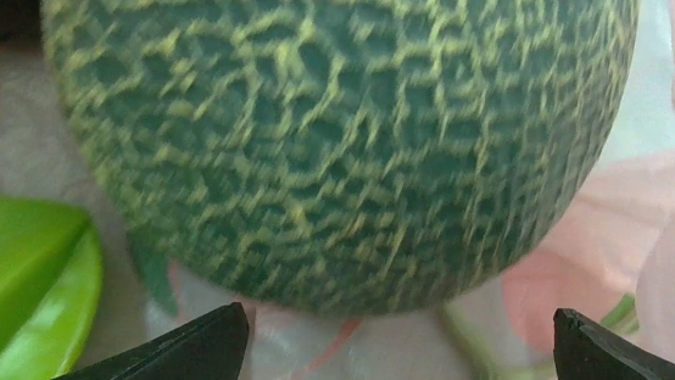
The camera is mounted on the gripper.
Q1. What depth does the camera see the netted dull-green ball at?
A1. It's roughly 0.079 m from the lens.

